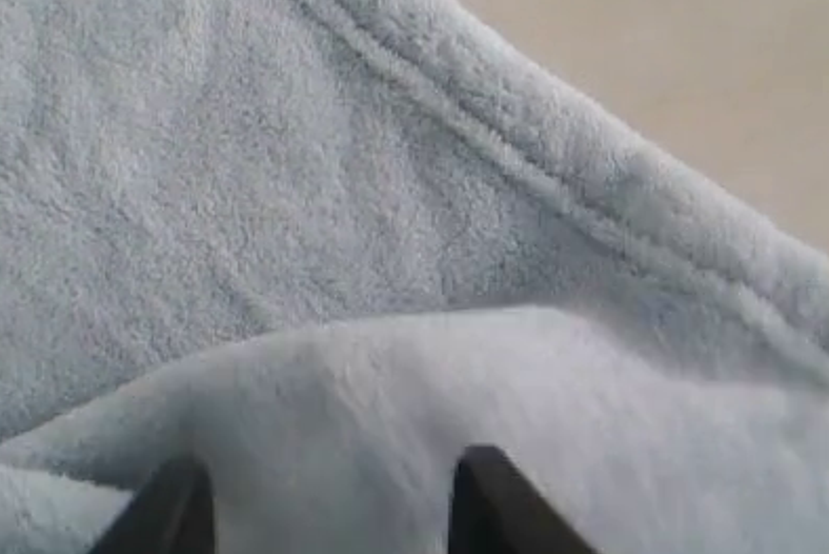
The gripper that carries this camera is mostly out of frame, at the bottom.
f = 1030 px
### How far are the fingers' ends from the towel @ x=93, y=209, in cm?
12.8 centimetres.

